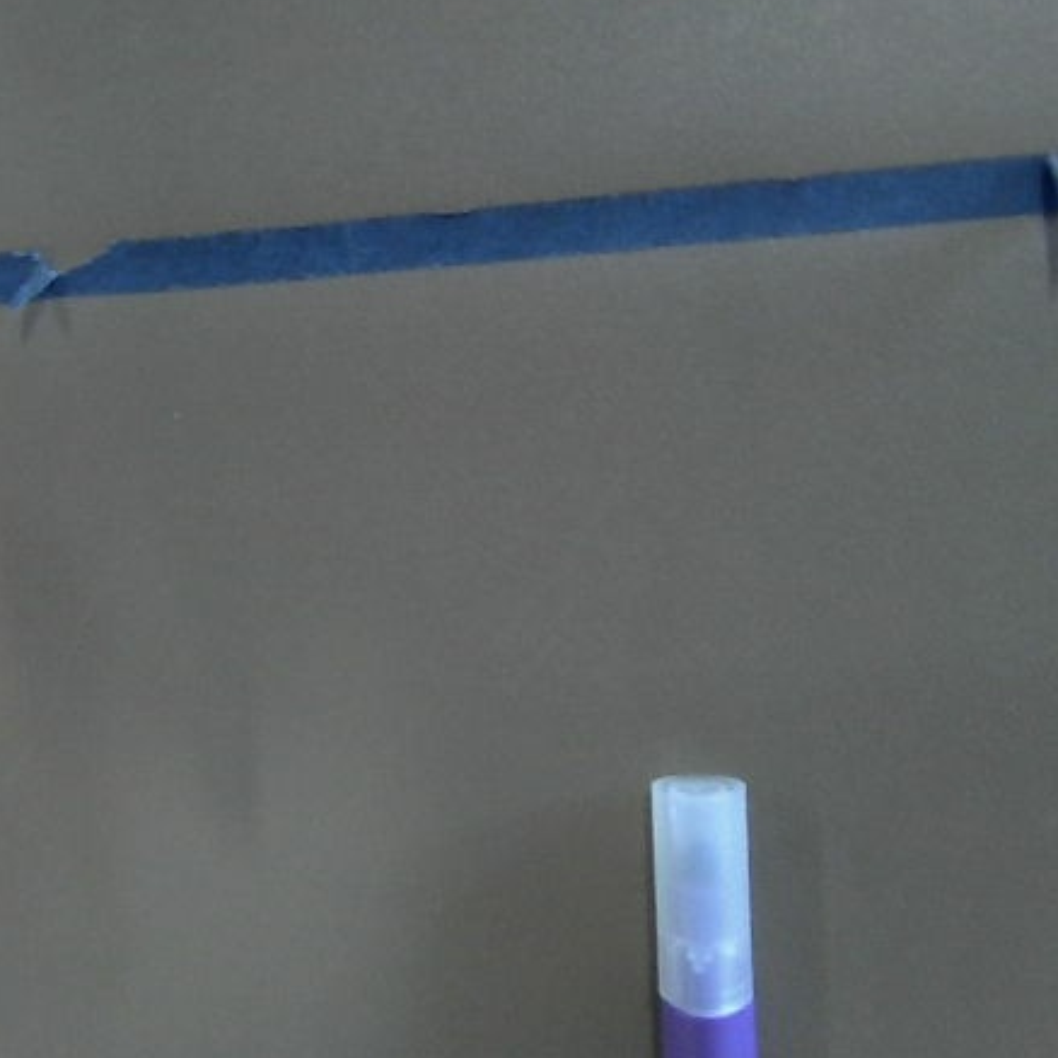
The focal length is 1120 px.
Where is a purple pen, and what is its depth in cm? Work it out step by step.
Pixel: (694, 810)
Endpoints: (658, 931), (749, 927)
Size in the image = sqrt((749 - 658)^2 + (931 - 927)^2) = 91 px
Real size: about 1.5 cm
Depth = focal length * real size / size in the image = 1120 * 1.5 / 91 = 18.5 cm
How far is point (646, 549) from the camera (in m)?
0.196
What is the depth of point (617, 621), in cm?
19.6
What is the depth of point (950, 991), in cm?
18.8
